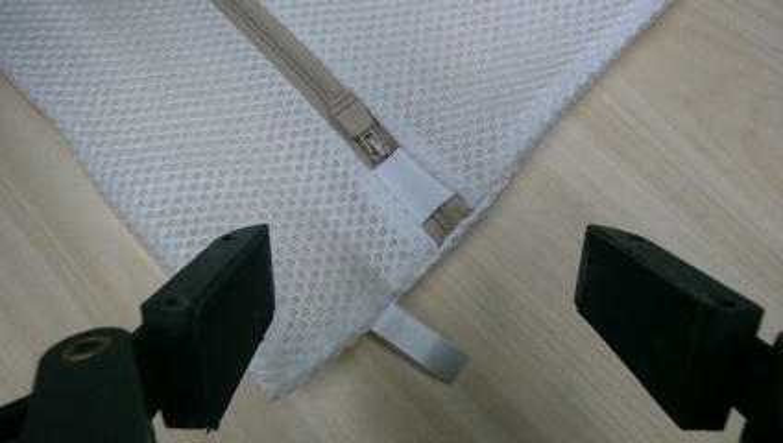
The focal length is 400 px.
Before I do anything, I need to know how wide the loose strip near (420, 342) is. 1.2 cm
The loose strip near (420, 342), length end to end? 3.1 cm
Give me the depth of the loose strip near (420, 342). 12.9 cm
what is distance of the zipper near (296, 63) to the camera 14.9 cm
